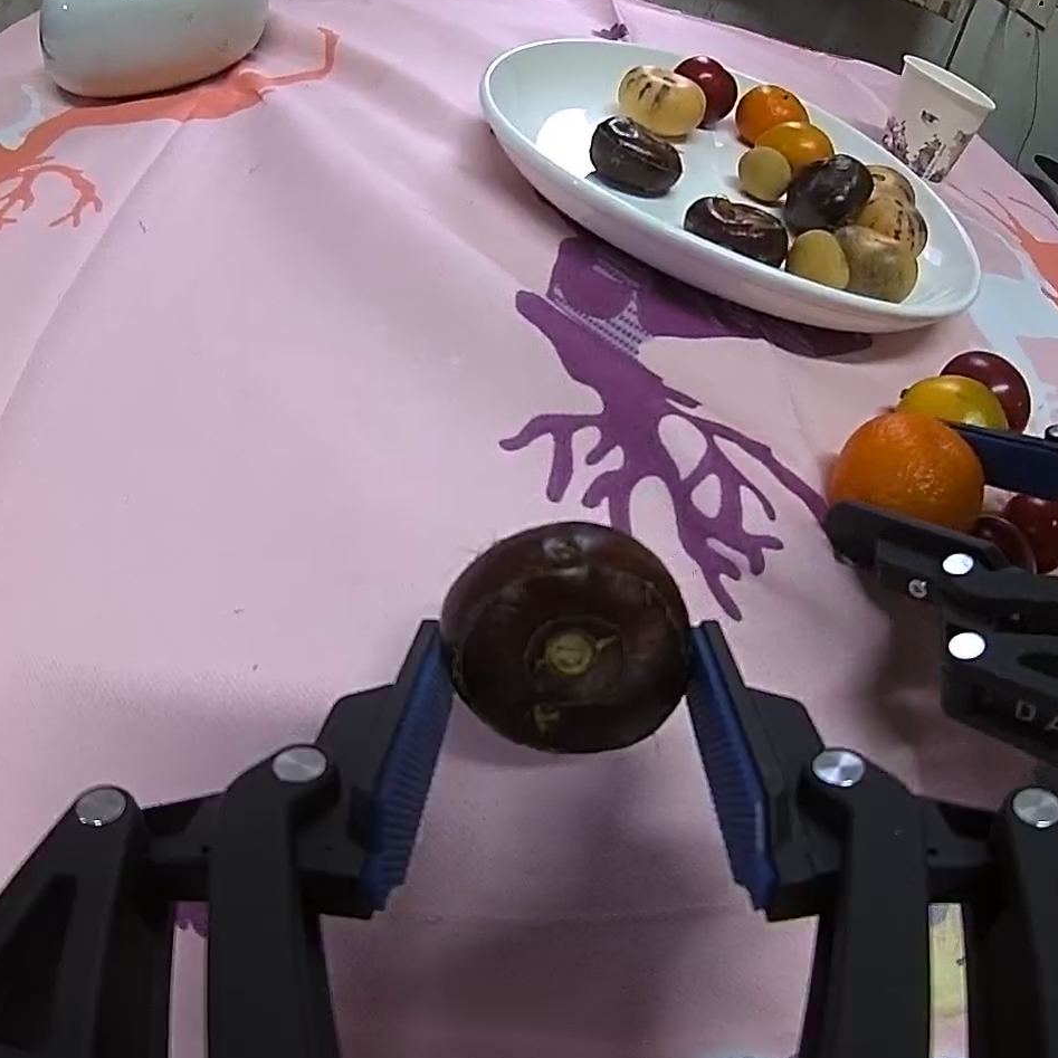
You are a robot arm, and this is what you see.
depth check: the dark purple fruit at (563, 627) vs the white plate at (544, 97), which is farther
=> The white plate is the more distant one.
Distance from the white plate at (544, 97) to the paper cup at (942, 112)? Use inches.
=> My estimate is 10.6in.
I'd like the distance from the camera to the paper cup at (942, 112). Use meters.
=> About 0.362m from the camera.
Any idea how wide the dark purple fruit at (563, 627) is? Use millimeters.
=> About 40mm.
